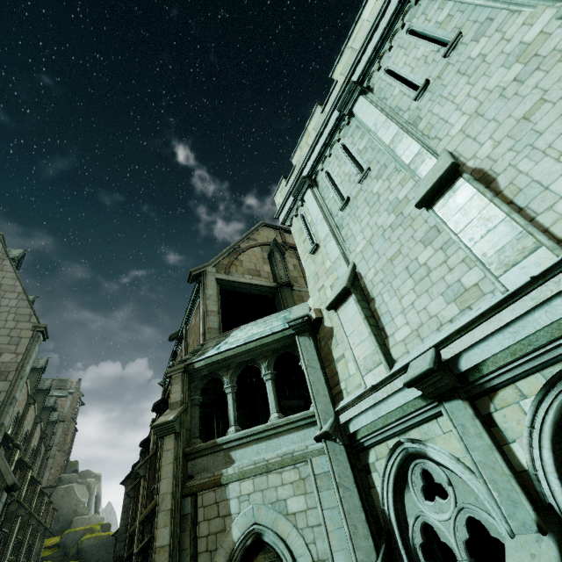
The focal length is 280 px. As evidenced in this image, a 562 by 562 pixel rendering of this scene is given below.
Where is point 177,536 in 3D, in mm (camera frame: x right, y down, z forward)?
(-2504, 6192, 6820)

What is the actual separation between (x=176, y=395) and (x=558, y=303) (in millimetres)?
9591

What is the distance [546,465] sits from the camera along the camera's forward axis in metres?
3.80

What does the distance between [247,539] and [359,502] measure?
2838 millimetres

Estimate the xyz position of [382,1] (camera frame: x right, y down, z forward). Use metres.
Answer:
(3.04, -8.37, 8.41)

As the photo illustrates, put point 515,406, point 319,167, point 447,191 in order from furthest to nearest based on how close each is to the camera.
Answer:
point 319,167
point 447,191
point 515,406

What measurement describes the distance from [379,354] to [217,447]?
544cm

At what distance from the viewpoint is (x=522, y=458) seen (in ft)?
13.0

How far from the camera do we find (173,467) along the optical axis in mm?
7680

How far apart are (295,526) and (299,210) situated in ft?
34.0

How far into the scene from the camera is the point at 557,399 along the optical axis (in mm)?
3803

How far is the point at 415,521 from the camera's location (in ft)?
17.9

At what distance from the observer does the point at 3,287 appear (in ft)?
47.0

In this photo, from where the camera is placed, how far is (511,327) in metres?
4.11

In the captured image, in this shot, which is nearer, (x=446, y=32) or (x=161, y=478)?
(x=446, y=32)

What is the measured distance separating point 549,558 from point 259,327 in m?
8.52

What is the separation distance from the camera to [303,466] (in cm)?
695

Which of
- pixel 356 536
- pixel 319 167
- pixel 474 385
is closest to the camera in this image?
pixel 474 385

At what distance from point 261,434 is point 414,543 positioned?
13.3 feet

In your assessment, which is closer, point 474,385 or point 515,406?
point 515,406

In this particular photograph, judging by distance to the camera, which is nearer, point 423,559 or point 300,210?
point 423,559

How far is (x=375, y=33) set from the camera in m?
8.74

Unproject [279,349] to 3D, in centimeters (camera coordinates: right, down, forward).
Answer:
(-4, 230, 939)
